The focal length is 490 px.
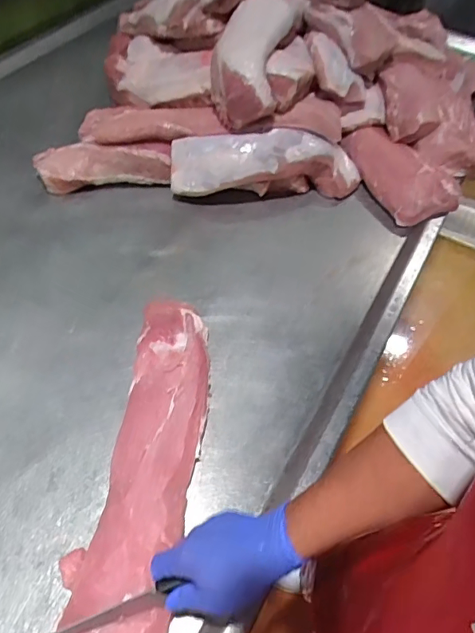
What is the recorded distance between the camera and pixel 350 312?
82.1 centimetres

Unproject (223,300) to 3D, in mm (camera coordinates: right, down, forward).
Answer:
(-24, -27, 828)

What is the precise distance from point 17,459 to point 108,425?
0.126m

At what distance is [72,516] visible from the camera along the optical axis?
618 mm

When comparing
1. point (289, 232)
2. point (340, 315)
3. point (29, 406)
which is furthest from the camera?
point (289, 232)

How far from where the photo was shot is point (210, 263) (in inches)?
34.69

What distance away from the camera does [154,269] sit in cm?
86.8

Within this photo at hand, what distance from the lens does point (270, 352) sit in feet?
2.523

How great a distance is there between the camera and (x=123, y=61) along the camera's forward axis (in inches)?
41.66

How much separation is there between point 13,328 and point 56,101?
26.81 inches

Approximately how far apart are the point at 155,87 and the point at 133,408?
692 millimetres

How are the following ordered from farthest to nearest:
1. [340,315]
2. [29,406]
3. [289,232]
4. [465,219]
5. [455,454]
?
[465,219]
[289,232]
[340,315]
[29,406]
[455,454]

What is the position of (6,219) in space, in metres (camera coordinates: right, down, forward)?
(-0.442, -0.185, 0.930)

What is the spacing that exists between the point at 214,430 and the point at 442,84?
3.171ft

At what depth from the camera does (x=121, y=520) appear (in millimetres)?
573

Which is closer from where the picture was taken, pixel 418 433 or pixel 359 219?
pixel 418 433

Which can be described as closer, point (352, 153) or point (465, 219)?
point (352, 153)

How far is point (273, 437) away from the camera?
682 millimetres

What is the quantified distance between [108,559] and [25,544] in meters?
0.124

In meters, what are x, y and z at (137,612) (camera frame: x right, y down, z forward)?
(-0.107, 0.316, 0.519)

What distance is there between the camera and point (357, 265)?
869mm

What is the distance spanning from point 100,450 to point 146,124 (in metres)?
0.618
